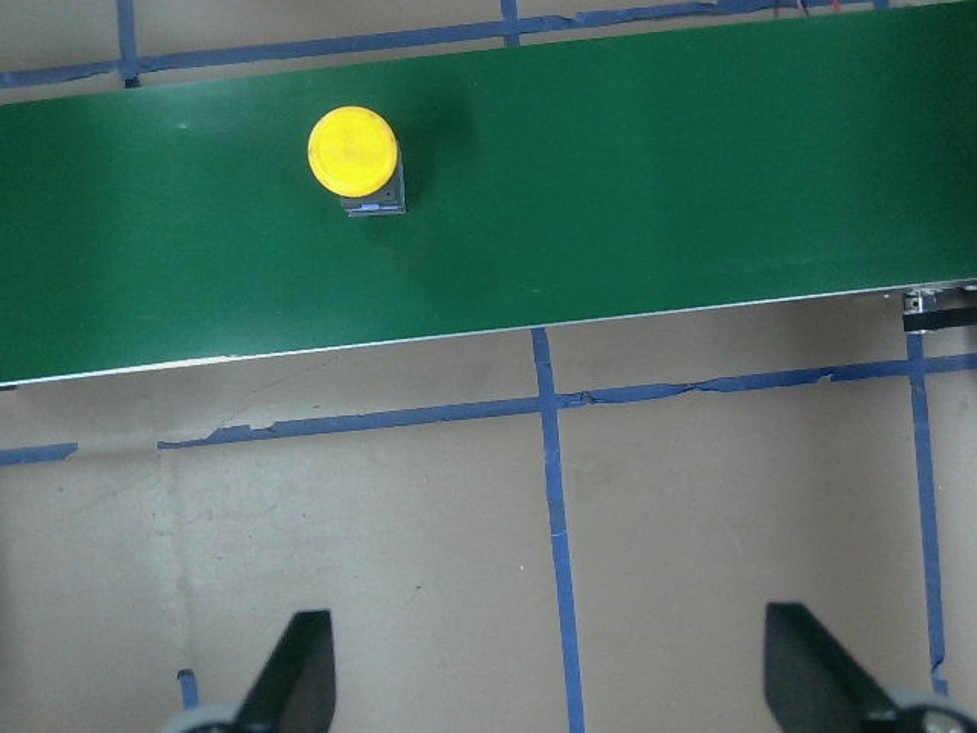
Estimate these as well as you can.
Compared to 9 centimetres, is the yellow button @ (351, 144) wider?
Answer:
nope
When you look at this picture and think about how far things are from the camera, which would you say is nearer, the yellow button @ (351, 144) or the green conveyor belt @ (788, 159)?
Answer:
the yellow button
